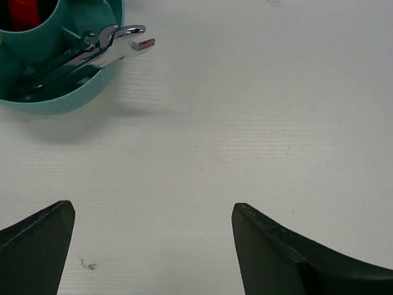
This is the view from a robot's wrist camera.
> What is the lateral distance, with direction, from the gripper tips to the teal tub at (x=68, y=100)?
6.9 centimetres to the left
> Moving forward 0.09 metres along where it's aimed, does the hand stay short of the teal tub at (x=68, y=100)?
yes
